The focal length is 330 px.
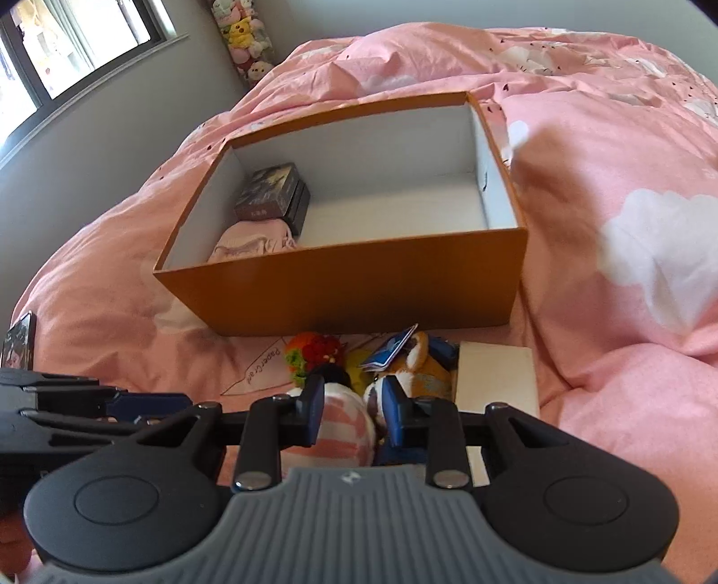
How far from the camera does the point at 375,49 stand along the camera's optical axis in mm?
516

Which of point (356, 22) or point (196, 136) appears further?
point (356, 22)

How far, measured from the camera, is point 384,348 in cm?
23.3

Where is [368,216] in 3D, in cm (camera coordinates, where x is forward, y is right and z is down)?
(36.6, 1.6, -9.4)

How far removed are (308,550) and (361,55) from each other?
0.727 meters

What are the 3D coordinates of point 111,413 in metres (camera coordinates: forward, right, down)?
(0.162, -0.152, 0.071)

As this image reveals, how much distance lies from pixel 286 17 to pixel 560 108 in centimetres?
156.8

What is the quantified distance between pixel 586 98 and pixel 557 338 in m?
0.290

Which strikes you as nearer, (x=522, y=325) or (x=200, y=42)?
(x=522, y=325)

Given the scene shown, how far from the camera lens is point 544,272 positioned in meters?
0.252

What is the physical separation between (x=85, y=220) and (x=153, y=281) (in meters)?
1.173

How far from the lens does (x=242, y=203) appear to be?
13.72 inches

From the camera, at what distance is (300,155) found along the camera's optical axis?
373 millimetres

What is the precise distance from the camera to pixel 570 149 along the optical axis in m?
0.238

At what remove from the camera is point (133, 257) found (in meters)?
0.302

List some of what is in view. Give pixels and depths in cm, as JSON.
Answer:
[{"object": "flat white box", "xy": [496, 375], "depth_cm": 21.6}, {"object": "brown-and-white stuffed dog", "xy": [414, 364], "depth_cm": 21.5}]

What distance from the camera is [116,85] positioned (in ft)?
3.192

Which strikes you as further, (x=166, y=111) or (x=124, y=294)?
(x=166, y=111)
